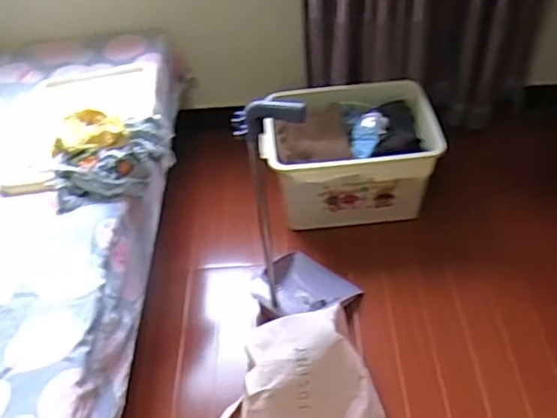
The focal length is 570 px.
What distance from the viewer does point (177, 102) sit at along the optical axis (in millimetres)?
1758

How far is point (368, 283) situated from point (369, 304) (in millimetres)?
62

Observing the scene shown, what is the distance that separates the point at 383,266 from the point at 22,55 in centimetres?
122.2

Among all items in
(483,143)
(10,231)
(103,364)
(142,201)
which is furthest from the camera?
(483,143)

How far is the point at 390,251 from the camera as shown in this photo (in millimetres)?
1606

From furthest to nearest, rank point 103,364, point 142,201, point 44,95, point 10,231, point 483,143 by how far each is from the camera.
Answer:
point 483,143
point 44,95
point 142,201
point 10,231
point 103,364

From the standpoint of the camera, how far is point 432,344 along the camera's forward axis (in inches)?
56.70

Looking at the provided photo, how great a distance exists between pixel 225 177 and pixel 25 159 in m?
0.585

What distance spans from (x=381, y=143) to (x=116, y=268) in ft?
2.578

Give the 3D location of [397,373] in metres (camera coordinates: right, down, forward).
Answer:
(0.293, 0.405, 1.411)

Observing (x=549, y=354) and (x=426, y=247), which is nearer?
(x=549, y=354)

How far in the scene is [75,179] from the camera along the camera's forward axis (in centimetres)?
127.3

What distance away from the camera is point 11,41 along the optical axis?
168.3 centimetres

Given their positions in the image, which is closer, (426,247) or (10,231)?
(10,231)

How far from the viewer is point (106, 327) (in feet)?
3.801

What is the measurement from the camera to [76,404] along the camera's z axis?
100.2cm

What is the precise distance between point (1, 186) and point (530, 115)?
1487 millimetres

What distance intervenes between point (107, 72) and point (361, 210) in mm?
801

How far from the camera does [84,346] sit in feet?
3.480

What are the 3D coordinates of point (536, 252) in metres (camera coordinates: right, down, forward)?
(0.697, 0.117, 1.546)

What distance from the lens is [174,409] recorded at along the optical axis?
1.398 m

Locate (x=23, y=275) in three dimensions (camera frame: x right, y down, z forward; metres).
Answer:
(-0.521, 0.136, 1.169)

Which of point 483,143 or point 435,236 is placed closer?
point 435,236
